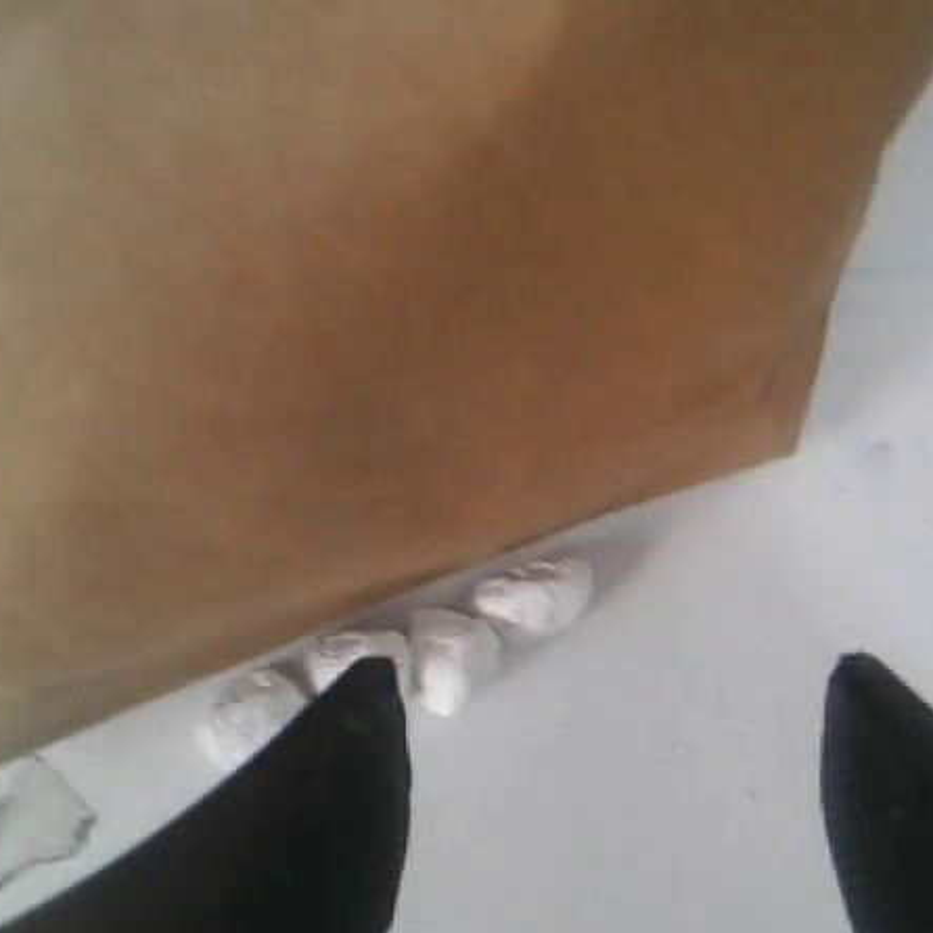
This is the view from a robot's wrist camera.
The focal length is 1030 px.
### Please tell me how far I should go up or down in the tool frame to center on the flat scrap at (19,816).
Move the gripper 7.1 centimeters down.

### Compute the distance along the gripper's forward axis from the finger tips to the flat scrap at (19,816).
7.2 centimeters along the approach axis.

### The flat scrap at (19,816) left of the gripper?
Yes.

